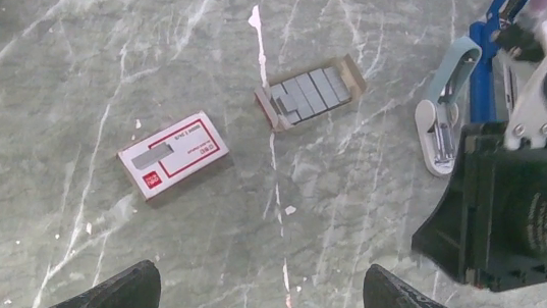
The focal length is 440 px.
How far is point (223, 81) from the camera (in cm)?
34.6
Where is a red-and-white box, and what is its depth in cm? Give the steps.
Position in the image: (163, 158)
Opposite edges: (131, 177), (215, 128)
Size in pixels = √((215 - 131)² + (177 - 128)²) = 97 px
Actual size ≈ 6.9 cm
Distance = focal length × actual size / size in pixels = 440 × 6.9 / 97 = 31.3 cm
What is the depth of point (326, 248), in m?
0.346
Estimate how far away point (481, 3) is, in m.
0.455
